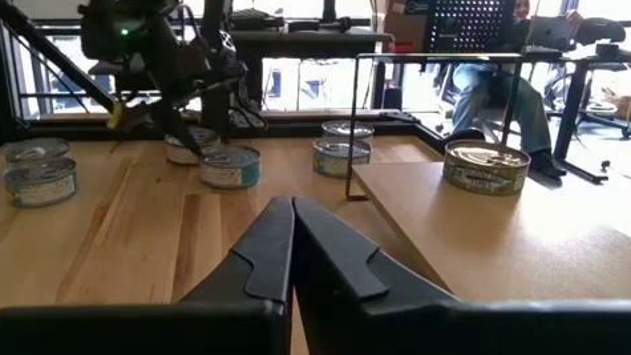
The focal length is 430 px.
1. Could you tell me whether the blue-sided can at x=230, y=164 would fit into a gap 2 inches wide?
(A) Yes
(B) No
B
